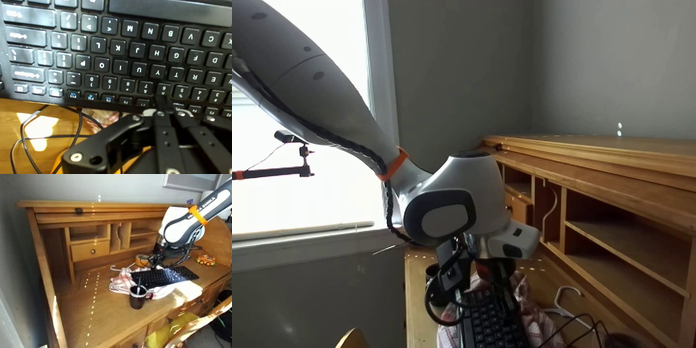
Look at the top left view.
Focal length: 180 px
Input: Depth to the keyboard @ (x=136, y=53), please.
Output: 17.9 centimetres
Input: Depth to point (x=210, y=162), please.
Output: 7.5 centimetres
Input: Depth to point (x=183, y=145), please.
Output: 9.7 centimetres
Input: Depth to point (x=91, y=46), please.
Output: 18.0 centimetres
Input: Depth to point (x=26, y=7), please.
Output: 17.1 centimetres
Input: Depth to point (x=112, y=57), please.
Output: 18.5 centimetres
